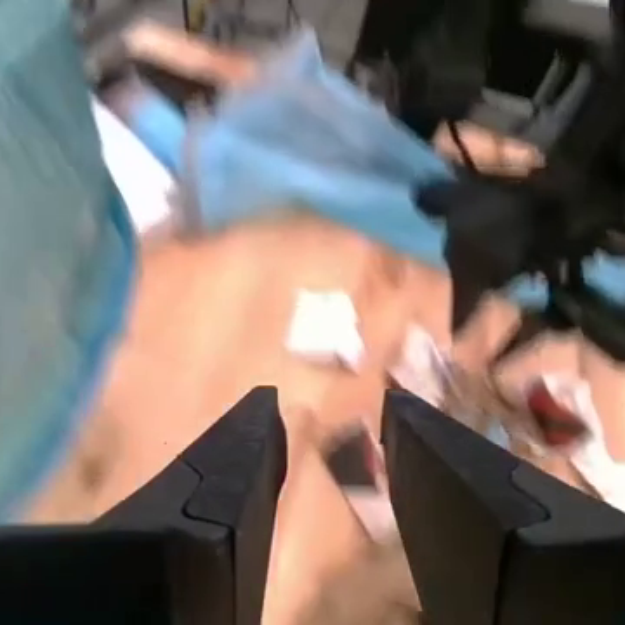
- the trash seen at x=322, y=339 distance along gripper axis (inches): 14.5
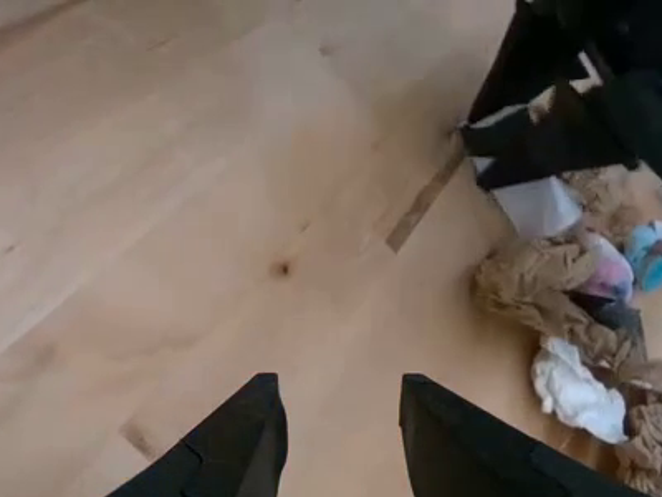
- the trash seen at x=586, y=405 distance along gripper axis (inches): 6.5
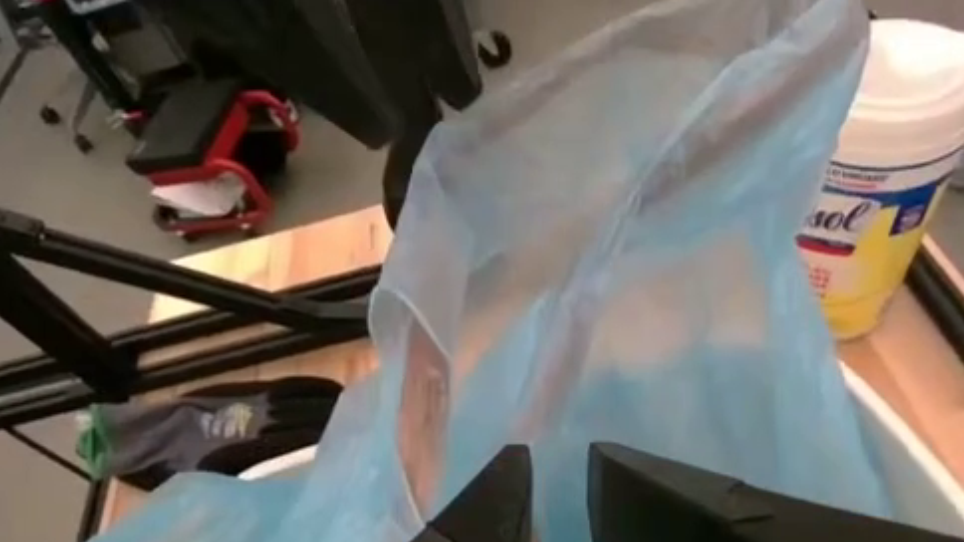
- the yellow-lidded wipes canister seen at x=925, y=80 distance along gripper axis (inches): 12.0
